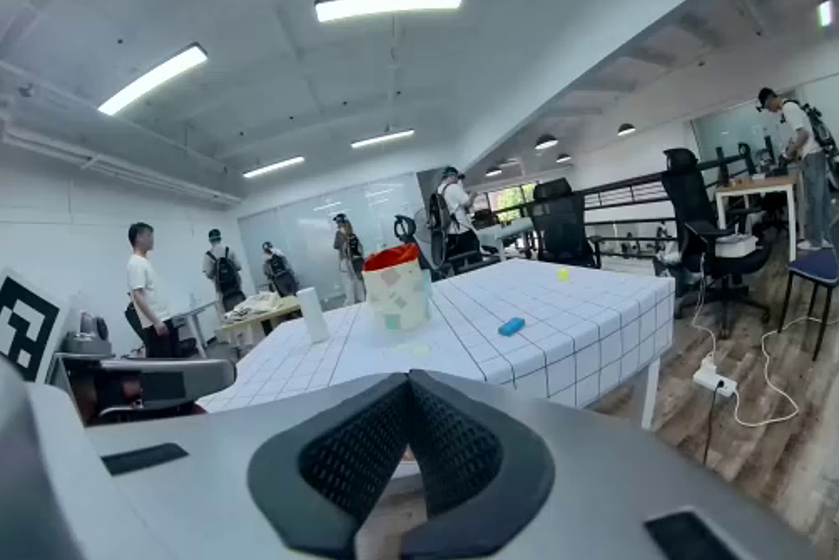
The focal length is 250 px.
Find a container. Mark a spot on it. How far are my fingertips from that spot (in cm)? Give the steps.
Where the fingertips would meet: pixel (394, 364), depth ≈ 10.7 cm
Container: pixel (395, 286), depth ≈ 69.6 cm
Ahead = object depth - fingertip depth = 69.6 - 10.7 = 58.9 cm
Right of the fingertips ≈ -3.5 cm
Down from the fingertips ≈ 6.1 cm
Distance = √(ahead² + right² + down²) = √(58.9² + (-3.5)² + 6.1²) = 59.3 cm
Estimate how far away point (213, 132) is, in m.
3.833
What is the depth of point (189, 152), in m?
3.128
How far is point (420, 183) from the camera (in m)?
5.873
